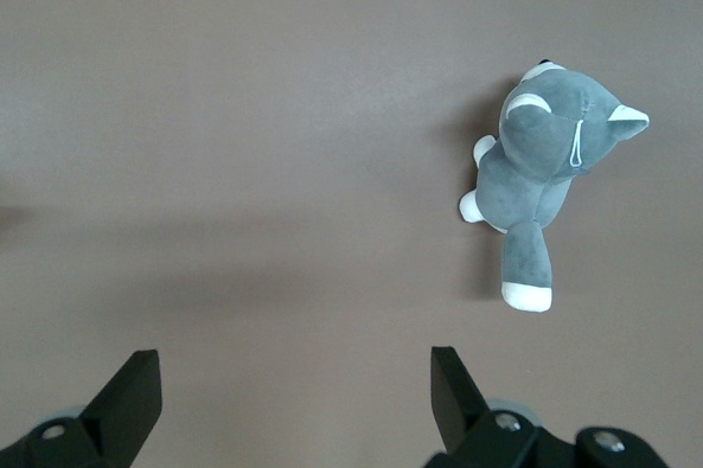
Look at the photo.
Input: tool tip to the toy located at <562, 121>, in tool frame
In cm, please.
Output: 24.2 cm right / 9.1 cm up / 28.8 cm forward.
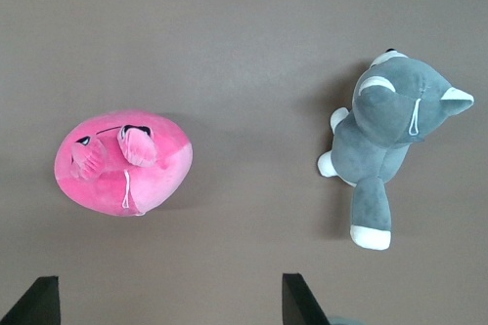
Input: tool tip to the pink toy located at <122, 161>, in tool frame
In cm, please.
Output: 7.4 cm left / 0.6 cm up / 29.0 cm forward.
